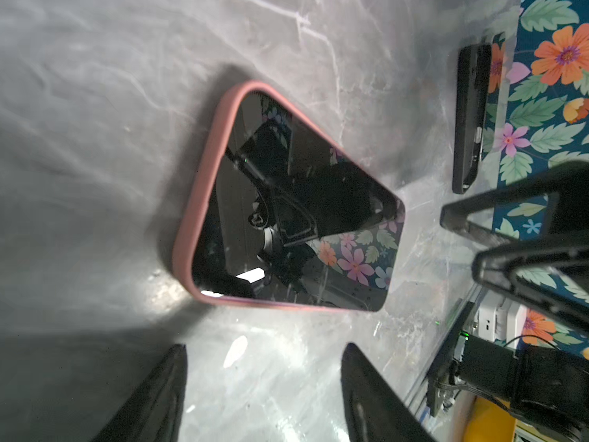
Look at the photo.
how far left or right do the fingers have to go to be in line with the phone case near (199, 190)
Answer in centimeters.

left: 2.1 cm

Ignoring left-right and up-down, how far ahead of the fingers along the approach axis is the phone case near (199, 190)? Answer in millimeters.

19 mm

